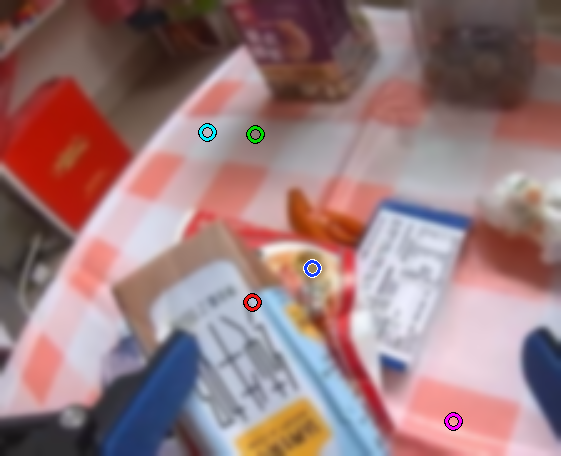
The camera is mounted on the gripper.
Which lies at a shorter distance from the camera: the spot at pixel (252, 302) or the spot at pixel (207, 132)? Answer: The spot at pixel (252, 302).
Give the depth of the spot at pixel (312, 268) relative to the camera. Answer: Roughly 17.1 centimetres.
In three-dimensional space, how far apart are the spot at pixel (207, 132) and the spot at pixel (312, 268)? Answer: Roughly 27.3 centimetres.
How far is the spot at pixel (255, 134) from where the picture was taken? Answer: Roughly 36.2 centimetres.
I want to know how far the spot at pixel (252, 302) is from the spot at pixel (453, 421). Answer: Roughly 13.0 centimetres.
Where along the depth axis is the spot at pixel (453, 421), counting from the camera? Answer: Roughly 16.6 centimetres.
